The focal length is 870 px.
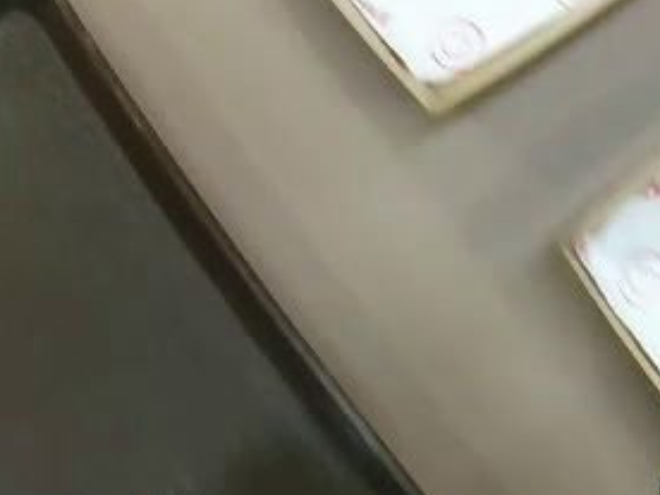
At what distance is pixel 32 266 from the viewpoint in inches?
11.65

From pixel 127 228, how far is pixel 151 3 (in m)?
0.081

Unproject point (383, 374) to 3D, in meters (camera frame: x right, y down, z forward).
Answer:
(0.017, 0.041, 0.278)

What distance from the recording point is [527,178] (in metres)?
0.273

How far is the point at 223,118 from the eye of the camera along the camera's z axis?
29.1 centimetres

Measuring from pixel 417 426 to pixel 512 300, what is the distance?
0.051m

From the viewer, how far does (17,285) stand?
0.296 m

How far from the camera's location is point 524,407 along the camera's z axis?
0.882ft

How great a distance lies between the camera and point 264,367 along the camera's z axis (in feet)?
0.914

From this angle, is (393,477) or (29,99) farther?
(29,99)

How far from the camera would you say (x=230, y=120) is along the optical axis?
0.954 feet

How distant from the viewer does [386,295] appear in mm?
278

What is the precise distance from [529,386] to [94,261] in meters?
0.151

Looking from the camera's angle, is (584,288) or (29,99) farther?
(29,99)

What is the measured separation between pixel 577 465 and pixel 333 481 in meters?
0.079

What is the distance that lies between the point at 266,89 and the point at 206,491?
136 millimetres

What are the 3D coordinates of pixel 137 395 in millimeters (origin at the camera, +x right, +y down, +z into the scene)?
(-66, 50, 286)

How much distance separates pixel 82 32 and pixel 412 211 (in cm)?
12.6

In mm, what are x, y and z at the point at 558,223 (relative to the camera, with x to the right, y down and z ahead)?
(73, -8, 270)

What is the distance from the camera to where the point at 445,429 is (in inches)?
10.76
